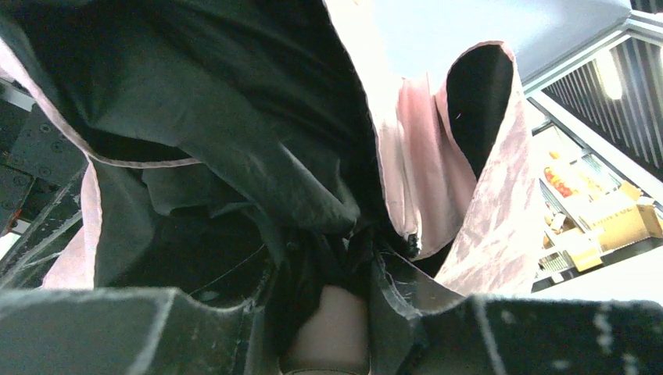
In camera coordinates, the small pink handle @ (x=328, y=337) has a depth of 9.0 centimeters.
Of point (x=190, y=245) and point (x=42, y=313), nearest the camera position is point (x=42, y=313).
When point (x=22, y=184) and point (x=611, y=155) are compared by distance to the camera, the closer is point (x=22, y=184).
